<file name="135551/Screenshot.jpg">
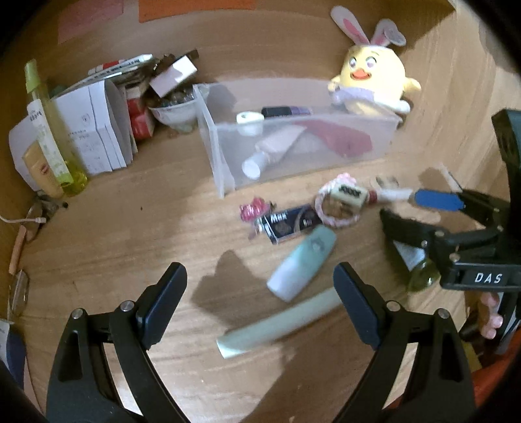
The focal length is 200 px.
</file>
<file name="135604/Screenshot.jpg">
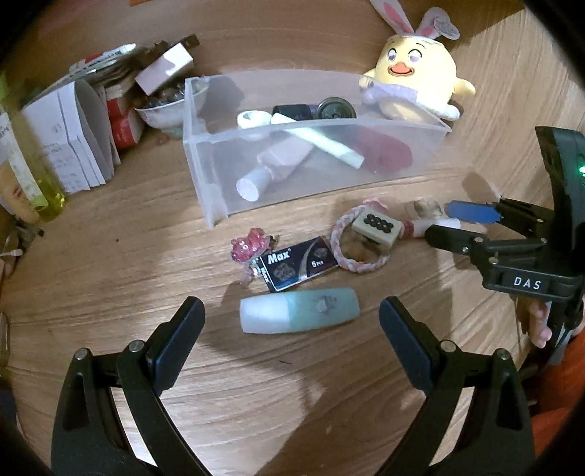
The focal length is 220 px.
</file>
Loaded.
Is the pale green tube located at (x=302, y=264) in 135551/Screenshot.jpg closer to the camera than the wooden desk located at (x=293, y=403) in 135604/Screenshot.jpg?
no
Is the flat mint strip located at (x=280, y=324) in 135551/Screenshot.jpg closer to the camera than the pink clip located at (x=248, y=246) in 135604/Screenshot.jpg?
yes
